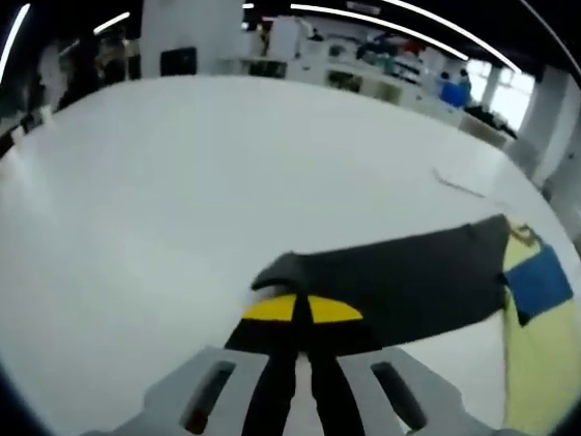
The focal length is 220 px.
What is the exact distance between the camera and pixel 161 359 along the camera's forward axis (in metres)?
0.119

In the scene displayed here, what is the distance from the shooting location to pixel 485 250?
0.216 m

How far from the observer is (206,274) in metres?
0.180

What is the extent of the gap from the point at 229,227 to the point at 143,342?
0.469ft

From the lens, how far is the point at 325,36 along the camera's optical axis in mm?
4372

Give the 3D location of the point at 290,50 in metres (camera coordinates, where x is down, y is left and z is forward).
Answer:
(-1.595, 0.017, 1.661)

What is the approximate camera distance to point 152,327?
0.136 m

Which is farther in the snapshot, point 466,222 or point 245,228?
point 466,222

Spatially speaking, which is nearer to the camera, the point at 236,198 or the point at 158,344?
the point at 158,344

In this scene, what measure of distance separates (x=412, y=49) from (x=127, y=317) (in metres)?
6.736

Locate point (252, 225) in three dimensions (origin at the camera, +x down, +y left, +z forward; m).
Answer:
(0.008, 0.040, 0.227)

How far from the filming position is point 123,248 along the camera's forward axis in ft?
0.595

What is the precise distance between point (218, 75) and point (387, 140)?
237.9cm

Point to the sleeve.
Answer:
(395,287)

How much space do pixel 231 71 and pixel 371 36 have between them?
4656 mm

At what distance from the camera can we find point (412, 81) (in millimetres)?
3822

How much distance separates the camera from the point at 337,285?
0.179 metres

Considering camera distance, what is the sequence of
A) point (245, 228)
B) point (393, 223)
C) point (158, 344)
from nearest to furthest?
1. point (158, 344)
2. point (245, 228)
3. point (393, 223)
